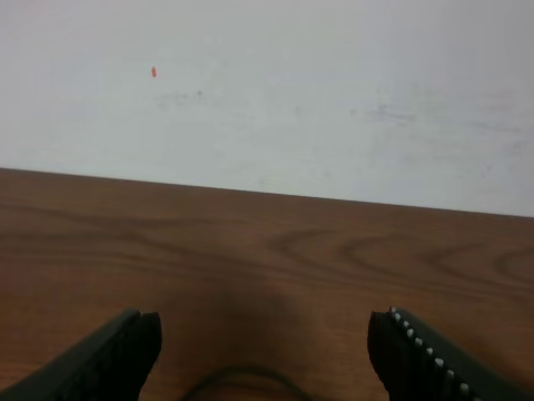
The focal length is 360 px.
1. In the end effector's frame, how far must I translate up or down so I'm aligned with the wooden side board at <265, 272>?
In the tool frame, the vertical correction needed to align with the wooden side board at <265, 272> is 20 centimeters down.
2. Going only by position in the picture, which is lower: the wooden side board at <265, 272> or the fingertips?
The fingertips are lower in the picture.
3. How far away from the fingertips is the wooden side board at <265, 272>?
The gap from the gripper tips to the wooden side board at <265, 272> is around 35 centimeters.
